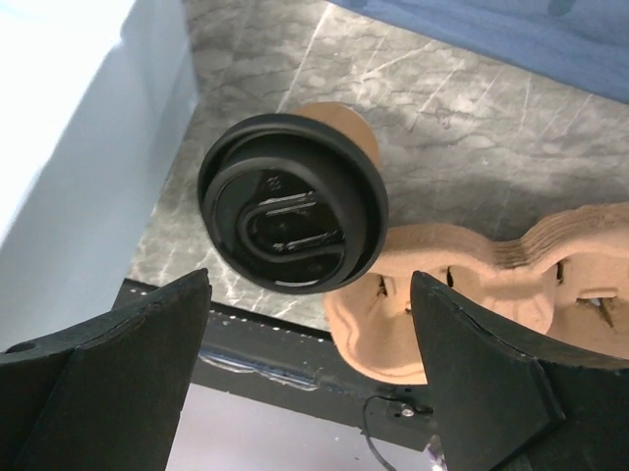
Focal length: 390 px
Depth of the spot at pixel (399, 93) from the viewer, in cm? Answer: ~22.5cm
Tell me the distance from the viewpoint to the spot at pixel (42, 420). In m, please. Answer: ~0.063m
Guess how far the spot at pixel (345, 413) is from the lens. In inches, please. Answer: ~15.3in
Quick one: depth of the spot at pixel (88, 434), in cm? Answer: ~7.5cm
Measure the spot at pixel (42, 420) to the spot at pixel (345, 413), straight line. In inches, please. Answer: ~14.5in
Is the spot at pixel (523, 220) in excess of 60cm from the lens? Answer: no
